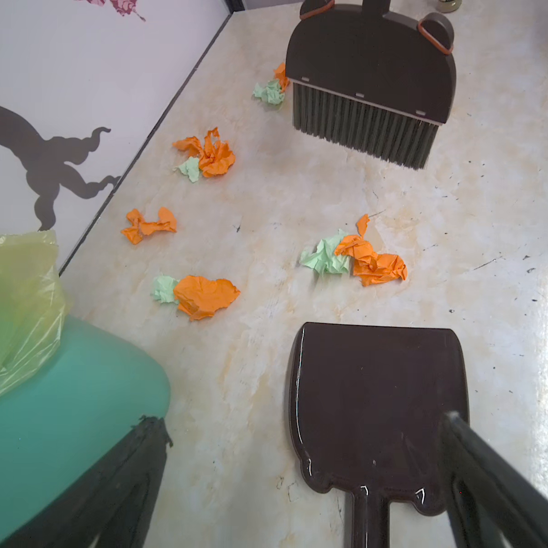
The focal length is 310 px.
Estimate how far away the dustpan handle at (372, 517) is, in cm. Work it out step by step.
Physical size ≈ 2.9 cm
Edge pixels: (353, 517), (388, 517)
Size in pixels = 388 - 353 = 35 px
Distance from the camera = focal length · physical size / size in pixels = 310 · 2.9 / 35 = 25.7 cm
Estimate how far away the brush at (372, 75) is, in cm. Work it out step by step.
Physical size ≈ 14.6 cm
Edge pixels: (287, 53), (452, 97)
Size in pixels = √((452 - 287)² + (97 - 53)²) = 171 px
Distance from the camera = focal length · physical size / size in pixels = 310 · 14.6 / 171 = 26.5 cm
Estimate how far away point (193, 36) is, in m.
0.737
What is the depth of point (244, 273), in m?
0.413
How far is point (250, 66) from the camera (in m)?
0.637
